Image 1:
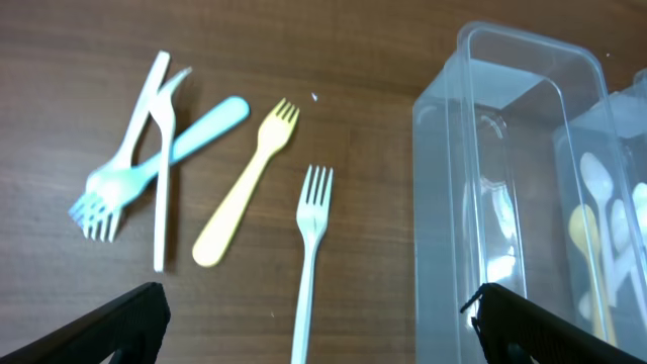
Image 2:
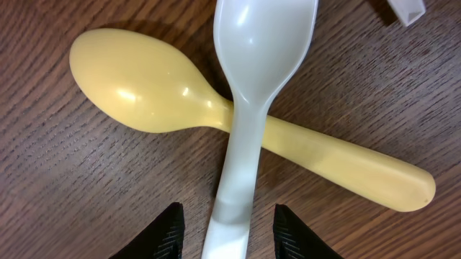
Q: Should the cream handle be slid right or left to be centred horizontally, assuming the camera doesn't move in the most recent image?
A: Left.
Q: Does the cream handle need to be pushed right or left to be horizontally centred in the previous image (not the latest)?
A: Right.
